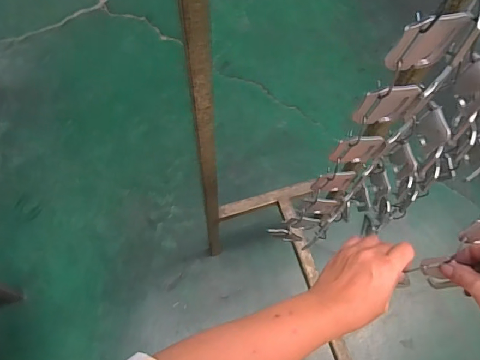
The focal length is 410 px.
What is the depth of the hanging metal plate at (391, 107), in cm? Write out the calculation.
Edge pixels: (352, 118), (422, 89)
True size ≈ 5.1 cm
Size in the image = √((422 − 352)² + (118 − 89)²) = 76 px
Distance from the camera = focal length × true size ÷ size in the image = 410 × 5.1 ÷ 76 = 27.5 cm
